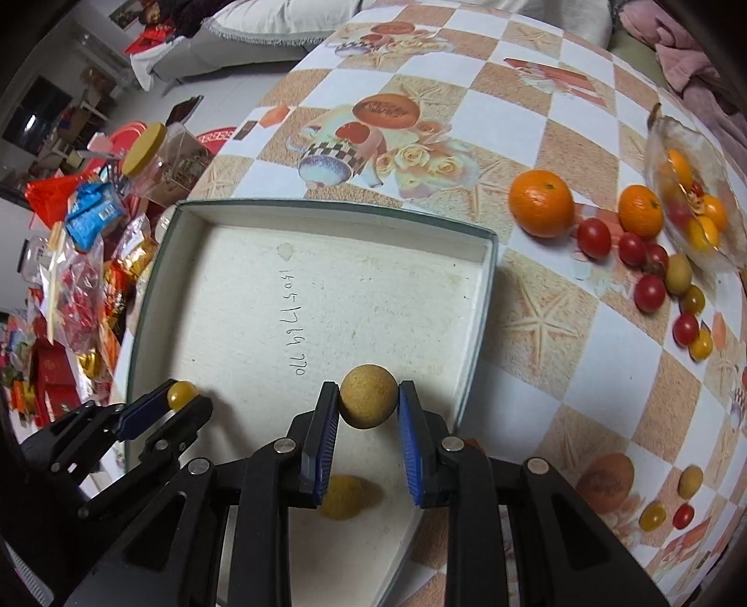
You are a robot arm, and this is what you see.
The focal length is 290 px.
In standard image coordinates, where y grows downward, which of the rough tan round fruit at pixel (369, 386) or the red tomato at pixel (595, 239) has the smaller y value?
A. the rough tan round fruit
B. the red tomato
B
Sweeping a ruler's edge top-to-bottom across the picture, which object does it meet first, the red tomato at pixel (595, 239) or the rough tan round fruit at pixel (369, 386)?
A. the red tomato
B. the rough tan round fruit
A
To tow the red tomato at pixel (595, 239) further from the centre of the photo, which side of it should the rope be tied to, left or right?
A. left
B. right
B
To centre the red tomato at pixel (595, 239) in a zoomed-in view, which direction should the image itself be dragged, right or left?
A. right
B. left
B
